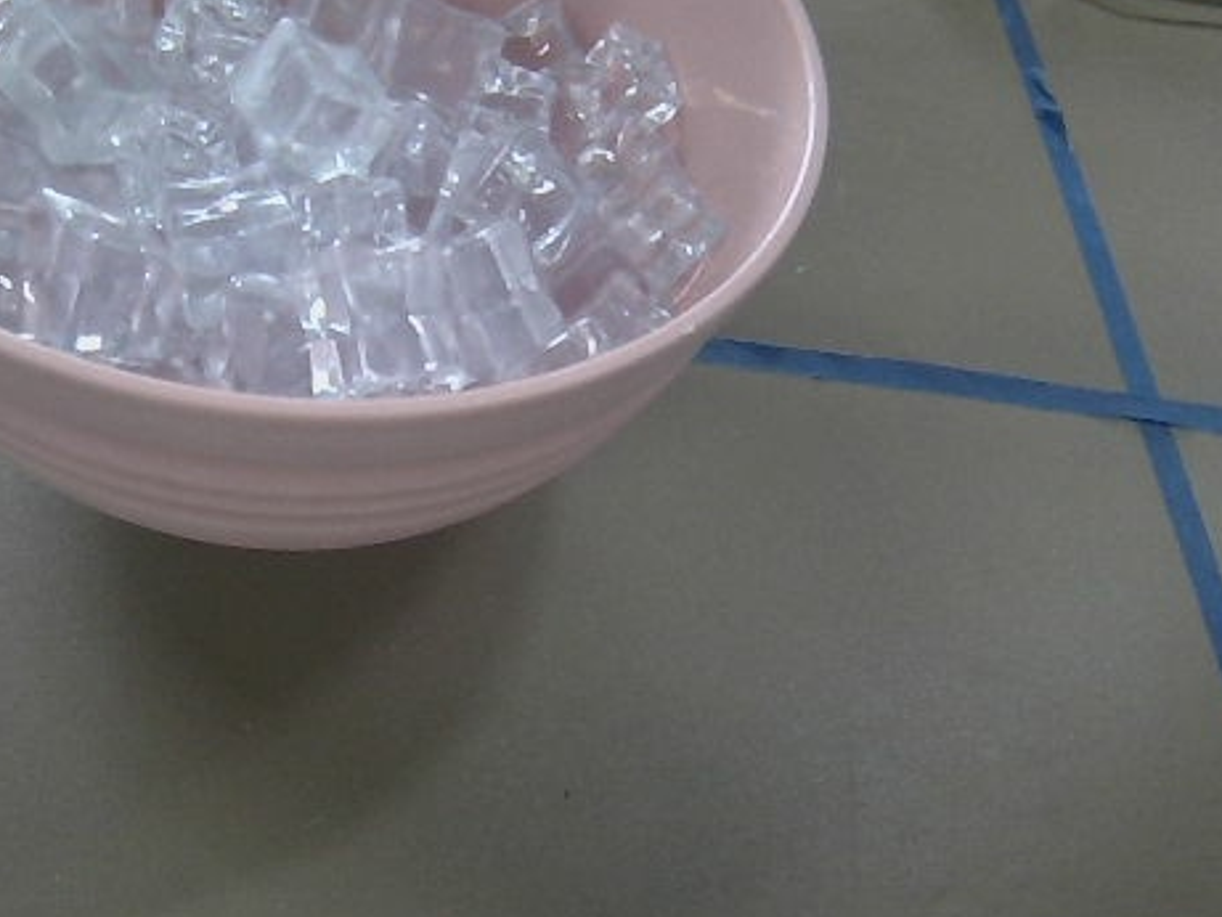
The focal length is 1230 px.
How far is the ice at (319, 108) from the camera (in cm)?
24.3
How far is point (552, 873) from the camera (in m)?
0.251
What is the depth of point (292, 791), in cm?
25.0
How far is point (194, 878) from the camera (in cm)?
23.8
